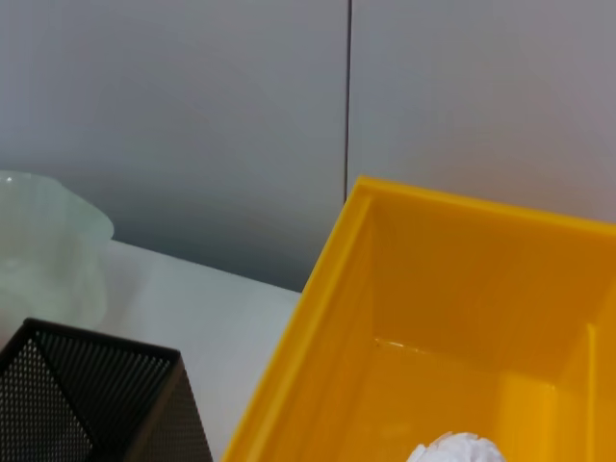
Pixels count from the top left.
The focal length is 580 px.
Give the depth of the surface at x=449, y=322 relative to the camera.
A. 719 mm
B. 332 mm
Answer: B
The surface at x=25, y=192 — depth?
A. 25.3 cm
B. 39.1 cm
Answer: B
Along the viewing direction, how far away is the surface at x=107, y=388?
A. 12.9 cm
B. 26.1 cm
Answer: B
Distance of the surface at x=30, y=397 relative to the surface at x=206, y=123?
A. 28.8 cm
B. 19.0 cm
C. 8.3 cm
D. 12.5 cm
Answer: B
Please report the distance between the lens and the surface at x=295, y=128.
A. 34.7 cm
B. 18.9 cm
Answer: A
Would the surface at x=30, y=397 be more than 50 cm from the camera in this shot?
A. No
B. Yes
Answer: A
